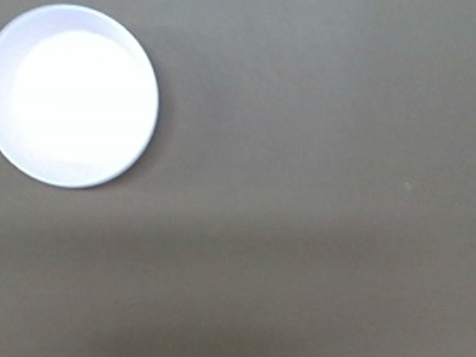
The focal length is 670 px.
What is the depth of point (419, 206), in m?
0.511
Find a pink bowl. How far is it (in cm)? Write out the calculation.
Location: (69, 97)
Edges: (2, 30), (135, 163)
Apparent span = √((135 − 2)² + (163 − 30)²) = 188 px
Physical span ≈ 12.8 cm
Depth = focal length × physical span / apparent span = 670 × 12.8 / 188 = 45.6 cm
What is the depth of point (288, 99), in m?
0.491
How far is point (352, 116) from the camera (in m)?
0.494
